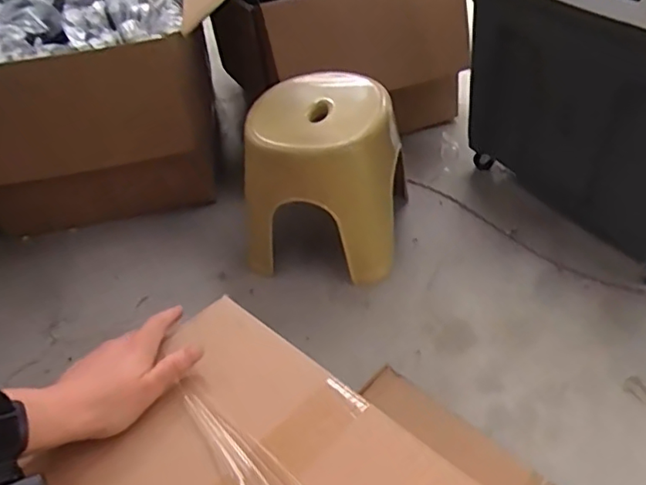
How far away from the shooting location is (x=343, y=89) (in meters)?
1.08

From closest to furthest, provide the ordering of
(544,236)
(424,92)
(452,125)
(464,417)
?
(464,417) → (544,236) → (424,92) → (452,125)

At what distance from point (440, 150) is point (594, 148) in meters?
0.51

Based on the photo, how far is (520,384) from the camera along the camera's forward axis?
862 millimetres

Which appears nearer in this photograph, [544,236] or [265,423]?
[265,423]

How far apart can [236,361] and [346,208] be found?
0.58 m

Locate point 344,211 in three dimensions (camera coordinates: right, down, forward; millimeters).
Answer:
(39, -55, 1038)

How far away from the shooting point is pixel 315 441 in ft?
1.44

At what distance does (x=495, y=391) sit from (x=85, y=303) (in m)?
0.75

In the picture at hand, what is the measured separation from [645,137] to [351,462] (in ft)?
2.41

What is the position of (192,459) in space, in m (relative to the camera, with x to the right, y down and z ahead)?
(-0.093, 0.155, 0.421)

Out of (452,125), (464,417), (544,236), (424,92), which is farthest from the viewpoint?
(452,125)

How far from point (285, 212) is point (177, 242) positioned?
1.079 ft

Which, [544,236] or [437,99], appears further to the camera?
[437,99]

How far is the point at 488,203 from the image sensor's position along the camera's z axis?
1187 millimetres

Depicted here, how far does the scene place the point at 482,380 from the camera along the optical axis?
866 millimetres

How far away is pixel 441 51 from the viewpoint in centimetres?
139.0

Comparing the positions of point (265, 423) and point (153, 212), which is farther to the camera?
point (153, 212)

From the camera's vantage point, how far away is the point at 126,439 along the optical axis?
44.9 cm

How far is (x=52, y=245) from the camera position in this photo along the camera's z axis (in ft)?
4.24

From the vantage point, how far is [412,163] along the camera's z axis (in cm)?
139.8

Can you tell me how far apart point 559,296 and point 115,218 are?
939 millimetres

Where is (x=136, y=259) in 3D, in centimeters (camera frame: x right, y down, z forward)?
(-40.1, 3.7, 127.8)
